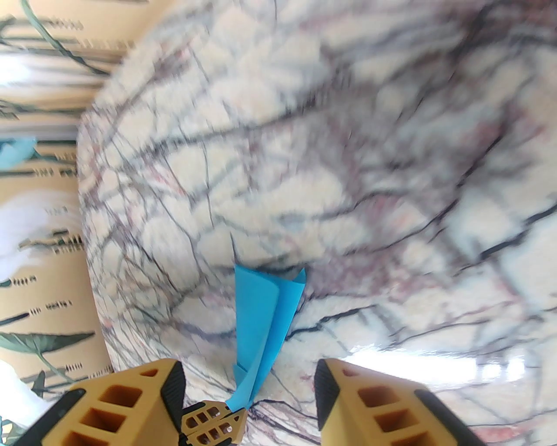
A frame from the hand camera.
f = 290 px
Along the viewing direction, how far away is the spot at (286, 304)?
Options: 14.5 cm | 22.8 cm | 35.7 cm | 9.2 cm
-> 22.8 cm
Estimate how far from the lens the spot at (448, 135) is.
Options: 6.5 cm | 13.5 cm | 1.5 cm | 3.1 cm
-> 13.5 cm
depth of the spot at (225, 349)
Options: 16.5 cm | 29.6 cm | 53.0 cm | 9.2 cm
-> 29.6 cm
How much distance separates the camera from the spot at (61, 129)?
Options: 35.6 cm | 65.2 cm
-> 65.2 cm
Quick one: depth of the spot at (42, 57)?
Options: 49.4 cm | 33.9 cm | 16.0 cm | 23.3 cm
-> 33.9 cm
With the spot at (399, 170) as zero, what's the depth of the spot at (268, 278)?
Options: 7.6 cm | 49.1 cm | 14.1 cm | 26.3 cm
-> 7.6 cm
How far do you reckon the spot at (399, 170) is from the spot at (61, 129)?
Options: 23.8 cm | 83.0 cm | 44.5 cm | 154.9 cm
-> 83.0 cm
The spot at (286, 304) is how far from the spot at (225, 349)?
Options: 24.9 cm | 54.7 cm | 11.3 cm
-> 11.3 cm
